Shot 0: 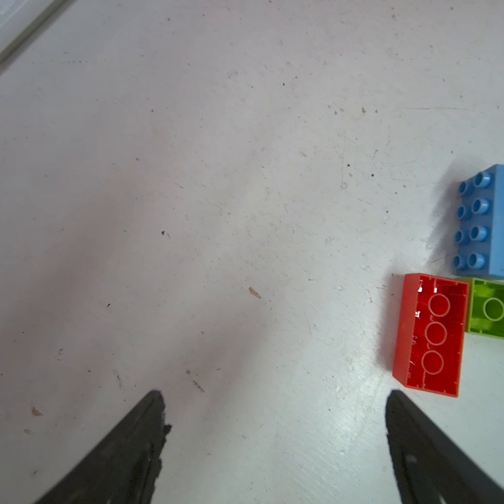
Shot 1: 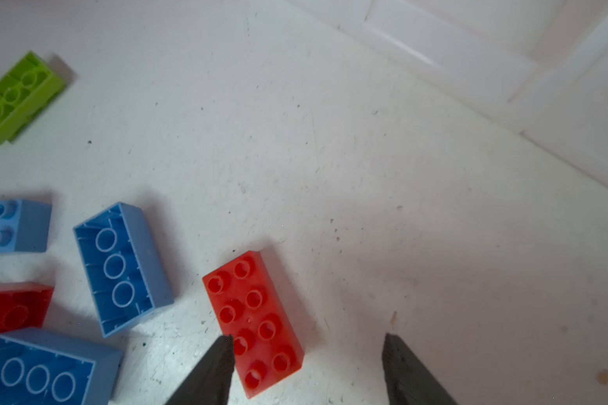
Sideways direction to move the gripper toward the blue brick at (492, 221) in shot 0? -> Right
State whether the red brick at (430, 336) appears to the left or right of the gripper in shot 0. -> Right
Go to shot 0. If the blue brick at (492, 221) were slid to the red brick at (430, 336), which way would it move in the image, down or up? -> Down
